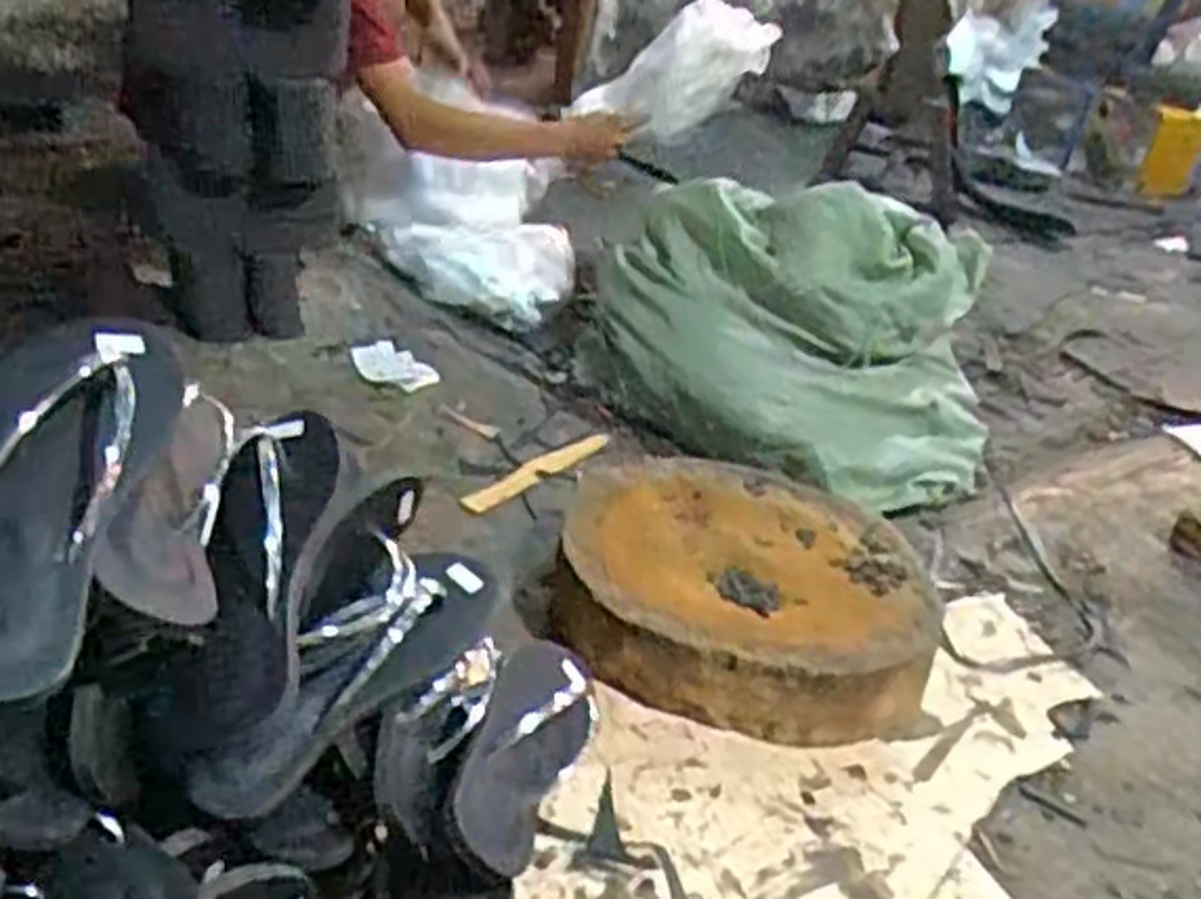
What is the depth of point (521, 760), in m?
0.819
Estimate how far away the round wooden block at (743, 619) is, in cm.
113.6
